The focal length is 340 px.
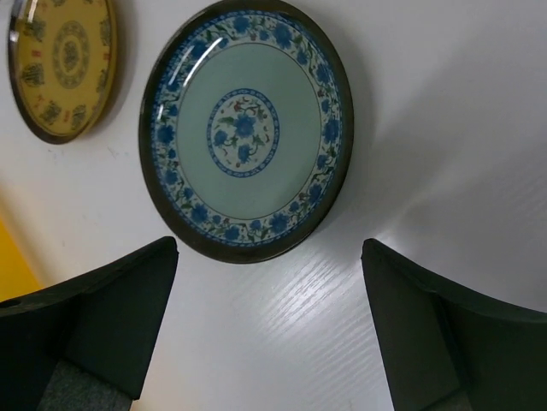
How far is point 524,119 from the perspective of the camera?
0.14 metres

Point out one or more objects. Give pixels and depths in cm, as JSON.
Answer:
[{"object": "blue-patterned plate", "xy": [246, 128], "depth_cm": 20.5}, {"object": "white countertop", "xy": [410, 103], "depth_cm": 16.1}, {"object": "gold-patterned plate", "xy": [64, 64], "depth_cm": 28.8}]

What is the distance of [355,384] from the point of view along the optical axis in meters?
0.19

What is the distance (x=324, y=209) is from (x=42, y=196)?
0.993 ft

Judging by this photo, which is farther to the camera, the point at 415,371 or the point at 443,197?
the point at 443,197

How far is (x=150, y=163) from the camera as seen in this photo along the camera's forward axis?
0.23 metres

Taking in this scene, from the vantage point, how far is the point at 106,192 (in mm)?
279

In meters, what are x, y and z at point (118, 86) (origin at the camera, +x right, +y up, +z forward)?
(-0.128, 0.091, 0.261)

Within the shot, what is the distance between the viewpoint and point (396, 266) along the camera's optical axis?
107 mm

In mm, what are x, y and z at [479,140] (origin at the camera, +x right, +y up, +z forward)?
(89, 28, 149)

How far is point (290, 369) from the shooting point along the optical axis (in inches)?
8.11

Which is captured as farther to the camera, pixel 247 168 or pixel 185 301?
pixel 185 301

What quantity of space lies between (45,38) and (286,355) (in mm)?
335

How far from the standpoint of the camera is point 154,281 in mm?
124

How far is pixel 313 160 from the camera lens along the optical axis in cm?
18.5

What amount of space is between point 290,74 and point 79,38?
203 millimetres

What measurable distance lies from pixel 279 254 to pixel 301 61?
4.17 inches
